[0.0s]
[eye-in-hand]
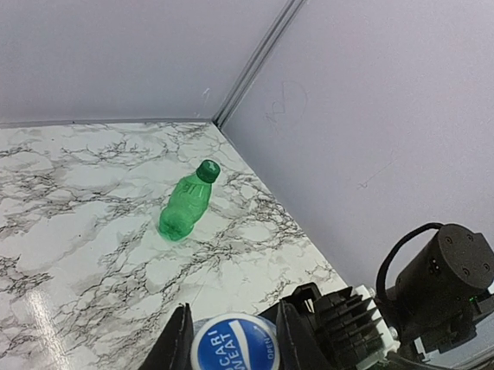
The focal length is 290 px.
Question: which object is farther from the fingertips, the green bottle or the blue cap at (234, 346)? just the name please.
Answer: The green bottle

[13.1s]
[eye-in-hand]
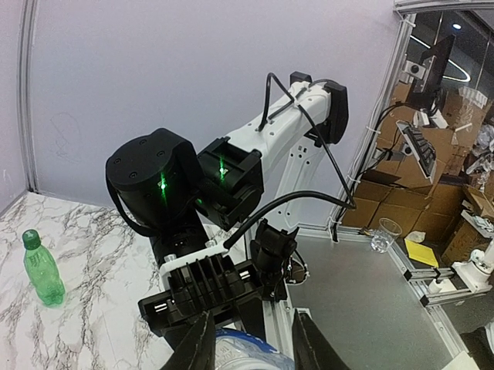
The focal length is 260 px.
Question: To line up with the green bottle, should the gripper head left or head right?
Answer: Left

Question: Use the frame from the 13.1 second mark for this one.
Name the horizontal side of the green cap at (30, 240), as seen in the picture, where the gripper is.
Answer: Right

